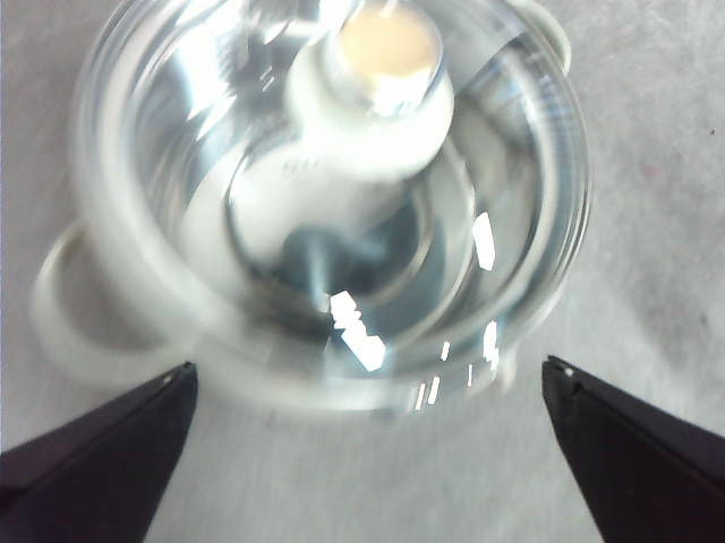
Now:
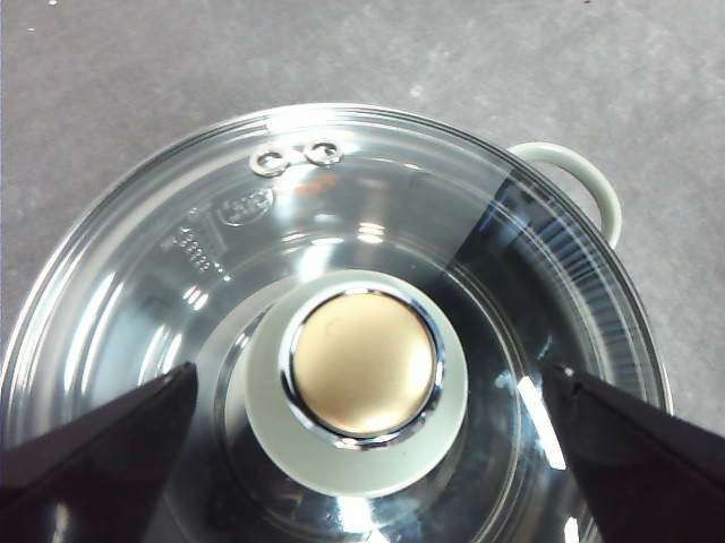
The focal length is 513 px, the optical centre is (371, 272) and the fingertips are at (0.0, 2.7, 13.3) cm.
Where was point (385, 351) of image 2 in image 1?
[404, 35]
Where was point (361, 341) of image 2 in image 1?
[388, 29]
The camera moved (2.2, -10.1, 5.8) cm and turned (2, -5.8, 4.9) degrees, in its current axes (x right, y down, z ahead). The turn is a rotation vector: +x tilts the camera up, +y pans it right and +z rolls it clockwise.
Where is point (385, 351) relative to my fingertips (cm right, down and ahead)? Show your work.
Match in image 1: (404, 35)
Lens distortion: small
With the camera's turn undone = (404, 35) rotated by (-2, 5.8, -4.9) degrees = (436, 50)
Parallax in y = 50 - 351 = -301 px
Pixels from centre = 50 - 272 = -222 px
Depth = (focal length × move down - pixels from centre × move ahead) / parallax = (513 × (-10.1) - (-222) × 5.8) / (-301) = (-5181.3 - (-1287.6)) / (-301) = -3893.7 / (-301) = 12.9 cm
Right of the camera = (x - centre x) × depth / focal length = (385 - 371) × 12.9 / 513 = 0.4 cm
Down from the camera = (y - centre y) × depth / focal length = (351 - 272) × 12.9 / 513 = 2.0 cm
From the fingertips = (right, down, depth) - fingertips = (0.4, 2.0, 12.9) - (0.0, 2.7, 13.3) = (0.4, -0.7, -0.4) cm
Between the fingers? yes
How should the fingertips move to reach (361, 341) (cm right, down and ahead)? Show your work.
Match in image 1: (388, 29)
Lens distortion: small
With the camera's turn undone = (388, 29) rotated by (-2, 5.8, -4.9) degrees = (420, 46)
Parallax in y = 46 - 341 = -295 px
Pixels from centre = 46 - 272 = -226 px
Depth = (focal length × move down - pixels from centre × move ahead) / parallax = (513 × (-10.1) - (-226) × 5.8) / (-295) = (-5181.3 - (-1310.8)) / (-295) = -3870.5 / (-295) = 13.1 cm
Right of the camera = (x - centre x) × depth / focal length = (361 - 371) × 13.1 / 513 = -0.3 cm
Down from the camera = (y - centre y) × depth / focal length = (341 - 272) × 13.1 / 513 = 1.8 cm
From the fingertips = (right, down, depth) - fingertips = (-0.3, 1.8, 13.1) - (0.0, 2.7, 13.3) = (-0.3, -0.9, -0.2) cm
Between the fingers? yes
